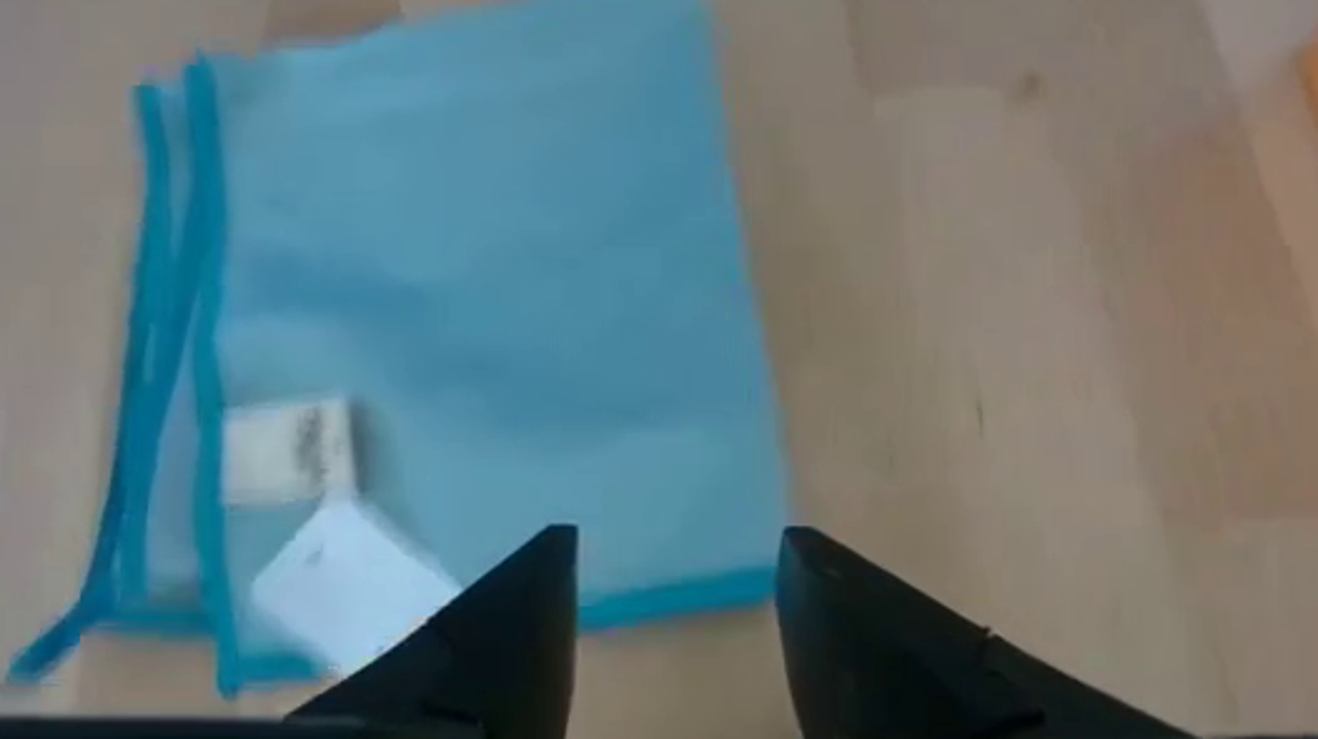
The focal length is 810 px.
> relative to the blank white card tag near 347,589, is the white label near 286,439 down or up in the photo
up
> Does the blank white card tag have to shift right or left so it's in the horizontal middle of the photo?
right
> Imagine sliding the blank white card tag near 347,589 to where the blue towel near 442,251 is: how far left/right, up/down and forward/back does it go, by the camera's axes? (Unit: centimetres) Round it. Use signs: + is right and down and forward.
[2, -9, 2]
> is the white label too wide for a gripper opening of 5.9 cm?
No
